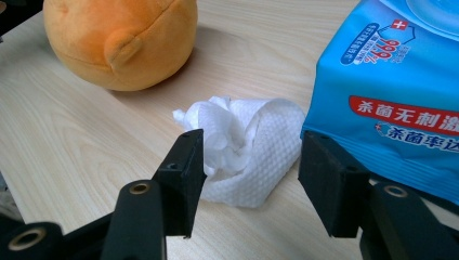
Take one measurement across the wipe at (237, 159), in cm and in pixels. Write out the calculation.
Real size ≈ 7.2 cm
Endpoints: (236, 206), (239, 100)
Size in pixels = √((239 − 236)² + (206 − 100)²) = 106 px
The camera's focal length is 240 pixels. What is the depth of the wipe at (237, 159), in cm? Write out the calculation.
Distance = focal length × real size ÷ size in pixels = 240 × 7.2 ÷ 106 = 16.3 cm
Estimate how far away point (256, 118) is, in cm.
15.6
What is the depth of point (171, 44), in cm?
20.1
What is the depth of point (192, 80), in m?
0.234
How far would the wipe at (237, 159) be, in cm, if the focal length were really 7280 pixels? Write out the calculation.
Distance = focal length × real size ÷ size in pixels = 7280 × 7.2 ÷ 106 = 494.5 cm
